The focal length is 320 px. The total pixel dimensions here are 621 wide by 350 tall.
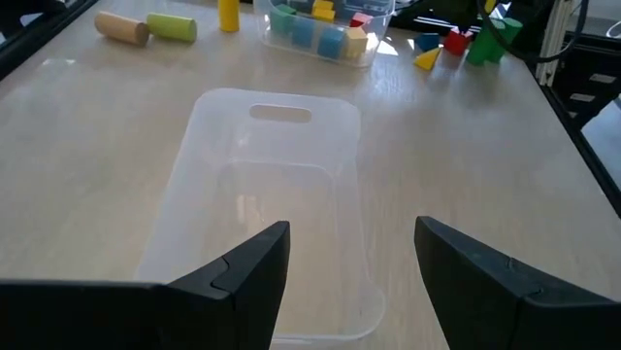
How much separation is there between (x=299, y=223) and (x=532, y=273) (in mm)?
239

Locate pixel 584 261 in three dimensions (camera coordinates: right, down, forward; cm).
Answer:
(27.0, 8.2, 31.0)

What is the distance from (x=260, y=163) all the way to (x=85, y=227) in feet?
0.536

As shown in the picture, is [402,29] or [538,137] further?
[402,29]

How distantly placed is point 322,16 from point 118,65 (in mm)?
298

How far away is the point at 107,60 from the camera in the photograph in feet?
1.319

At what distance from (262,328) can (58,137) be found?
1.170 ft

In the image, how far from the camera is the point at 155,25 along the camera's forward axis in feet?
1.418

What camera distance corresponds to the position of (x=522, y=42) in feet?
1.824

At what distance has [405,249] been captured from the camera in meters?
0.292

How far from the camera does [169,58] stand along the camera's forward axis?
421 mm

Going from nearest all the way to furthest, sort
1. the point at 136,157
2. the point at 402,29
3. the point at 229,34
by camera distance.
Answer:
the point at 136,157, the point at 229,34, the point at 402,29

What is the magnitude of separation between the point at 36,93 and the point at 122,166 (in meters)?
0.156

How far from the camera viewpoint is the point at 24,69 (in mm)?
372

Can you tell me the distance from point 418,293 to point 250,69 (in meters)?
0.345

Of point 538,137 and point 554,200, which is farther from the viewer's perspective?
point 538,137

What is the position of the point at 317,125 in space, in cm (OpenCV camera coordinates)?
(0.4, -4.9, 29.7)

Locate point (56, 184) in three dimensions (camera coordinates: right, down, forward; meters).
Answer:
(-0.236, 0.006, 0.286)

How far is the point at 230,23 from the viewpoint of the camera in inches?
18.68

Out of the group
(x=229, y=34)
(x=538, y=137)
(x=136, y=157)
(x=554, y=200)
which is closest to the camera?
(x=136, y=157)

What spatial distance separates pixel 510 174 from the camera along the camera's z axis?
1.218 ft

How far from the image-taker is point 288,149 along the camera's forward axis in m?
0.321
